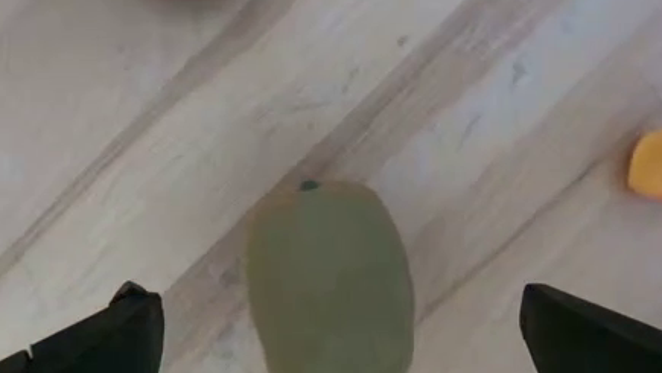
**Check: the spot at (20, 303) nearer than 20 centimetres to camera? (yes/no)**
Yes.

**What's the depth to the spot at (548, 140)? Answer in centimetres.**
About 17.3 centimetres from the camera.

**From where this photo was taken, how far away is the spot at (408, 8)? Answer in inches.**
It's 6.4 inches away.

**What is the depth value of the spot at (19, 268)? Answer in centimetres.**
15.7 centimetres or so.

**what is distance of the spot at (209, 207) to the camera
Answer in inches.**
It's about 6.4 inches away.

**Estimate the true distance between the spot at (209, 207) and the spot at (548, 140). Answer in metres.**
That's roughly 0.117 metres.

